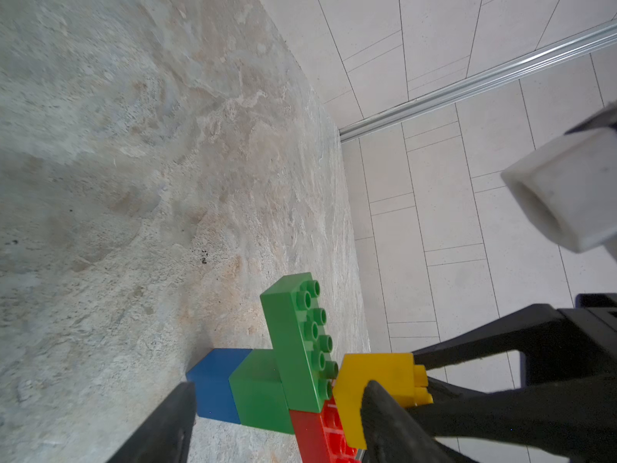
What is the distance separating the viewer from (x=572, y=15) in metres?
0.601

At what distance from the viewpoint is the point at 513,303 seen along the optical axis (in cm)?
65.6

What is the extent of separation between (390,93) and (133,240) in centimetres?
73.4

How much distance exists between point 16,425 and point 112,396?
0.120 feet

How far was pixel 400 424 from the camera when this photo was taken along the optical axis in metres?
0.071

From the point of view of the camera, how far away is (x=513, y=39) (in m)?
0.631

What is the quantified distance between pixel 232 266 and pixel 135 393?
0.113 m

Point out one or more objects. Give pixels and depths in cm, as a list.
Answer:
- small green brick [260,396]: 14.0 cm

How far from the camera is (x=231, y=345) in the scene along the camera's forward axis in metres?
0.205

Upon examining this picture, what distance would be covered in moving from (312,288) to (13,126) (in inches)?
6.12

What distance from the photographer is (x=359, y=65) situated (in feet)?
1.991

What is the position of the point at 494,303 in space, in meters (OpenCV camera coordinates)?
(0.439, 0.162, 0.668)

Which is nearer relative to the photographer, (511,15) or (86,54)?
(86,54)

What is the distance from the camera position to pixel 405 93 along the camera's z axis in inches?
28.67

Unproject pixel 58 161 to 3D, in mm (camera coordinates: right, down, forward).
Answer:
(-123, -33, 115)

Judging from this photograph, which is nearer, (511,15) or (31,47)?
(31,47)

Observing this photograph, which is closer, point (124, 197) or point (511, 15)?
point (124, 197)

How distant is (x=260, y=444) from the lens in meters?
0.216
